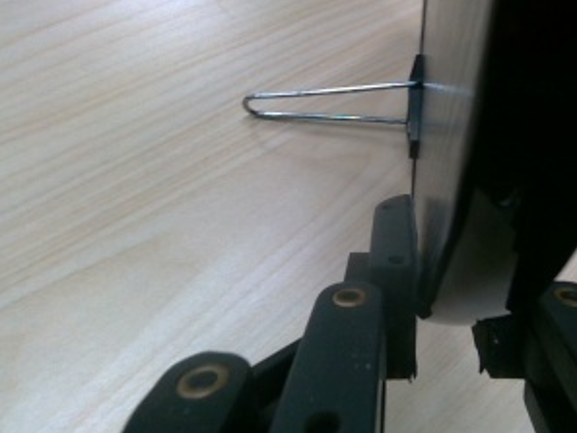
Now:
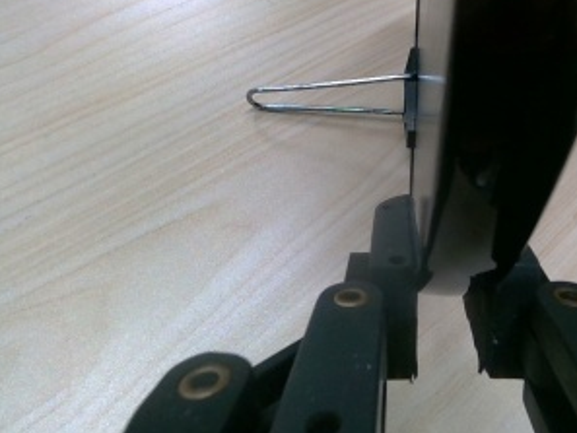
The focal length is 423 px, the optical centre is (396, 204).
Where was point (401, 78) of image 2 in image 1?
[402, 86]
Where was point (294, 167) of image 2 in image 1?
[283, 177]
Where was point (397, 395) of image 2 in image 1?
out of view
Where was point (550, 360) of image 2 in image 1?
on the gripper
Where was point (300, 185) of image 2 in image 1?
[288, 195]
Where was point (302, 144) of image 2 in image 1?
[292, 153]
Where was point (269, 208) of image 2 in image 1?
[254, 219]
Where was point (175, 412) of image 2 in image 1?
on the gripper
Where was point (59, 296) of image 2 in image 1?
out of view
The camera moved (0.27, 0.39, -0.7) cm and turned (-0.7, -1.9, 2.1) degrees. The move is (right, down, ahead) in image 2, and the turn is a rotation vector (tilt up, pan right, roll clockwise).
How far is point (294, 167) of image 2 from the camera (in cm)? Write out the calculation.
Same point in image 1: (283, 177)
Lens distortion: small
With the camera's turn undone = (283, 177) rotated by (0.7, 1.9, -2.1) degrees = (297, 176)
Shift in y = 176 - 167 = 9 px, too small to triangulate
Depth by eye ≈ 18.1 cm
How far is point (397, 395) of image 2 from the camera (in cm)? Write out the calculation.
Same point in image 1: out of view, so can't triangulate
Depth by eye ≈ 15.2 cm
